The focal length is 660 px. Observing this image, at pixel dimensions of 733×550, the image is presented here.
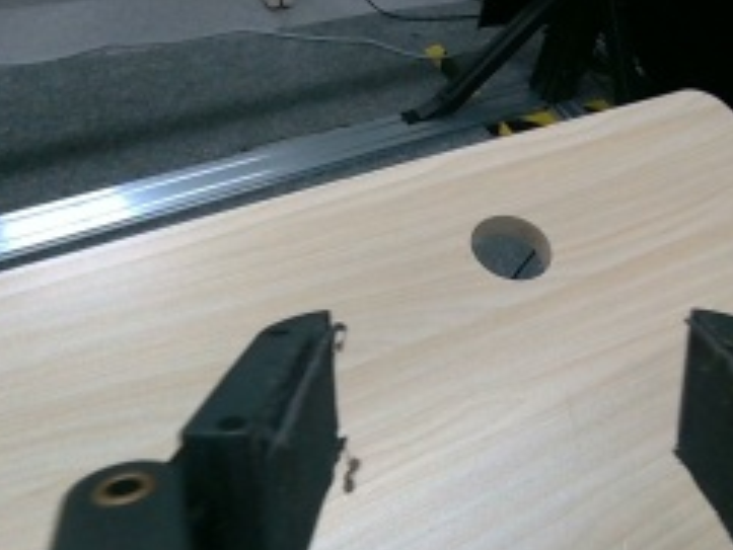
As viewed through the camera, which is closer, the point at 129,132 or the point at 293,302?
the point at 293,302

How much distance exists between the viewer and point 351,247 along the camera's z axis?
0.376m

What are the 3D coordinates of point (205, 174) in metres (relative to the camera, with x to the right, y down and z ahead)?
(-0.280, -0.177, 1.235)

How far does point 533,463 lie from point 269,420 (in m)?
0.255

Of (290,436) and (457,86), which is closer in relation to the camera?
(290,436)

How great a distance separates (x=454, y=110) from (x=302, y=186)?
0.369 meters

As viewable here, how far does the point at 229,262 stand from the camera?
0.362 metres

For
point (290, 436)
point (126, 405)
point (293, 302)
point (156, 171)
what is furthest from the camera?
point (156, 171)

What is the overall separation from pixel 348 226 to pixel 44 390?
17.0 cm

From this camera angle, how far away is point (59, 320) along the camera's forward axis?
0.333 meters

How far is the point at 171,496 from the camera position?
0.068 metres

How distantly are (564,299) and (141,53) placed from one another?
131.1 cm

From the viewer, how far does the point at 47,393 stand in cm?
31.0

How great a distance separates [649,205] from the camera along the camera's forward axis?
41.6 centimetres

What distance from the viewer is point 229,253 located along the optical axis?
1.200ft

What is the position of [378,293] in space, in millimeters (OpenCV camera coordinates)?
(8, 10, 358)

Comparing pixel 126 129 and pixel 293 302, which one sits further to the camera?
pixel 126 129

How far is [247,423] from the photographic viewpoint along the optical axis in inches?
2.88

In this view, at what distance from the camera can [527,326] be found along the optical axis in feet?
1.154

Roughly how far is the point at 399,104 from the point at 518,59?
33.0 centimetres

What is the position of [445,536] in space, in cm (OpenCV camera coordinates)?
(3.5, 11.4, 28.1)

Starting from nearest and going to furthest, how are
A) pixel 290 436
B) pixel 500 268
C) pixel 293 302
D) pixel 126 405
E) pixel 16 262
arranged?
pixel 290 436 < pixel 126 405 < pixel 293 302 < pixel 500 268 < pixel 16 262

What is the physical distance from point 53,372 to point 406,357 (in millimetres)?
161
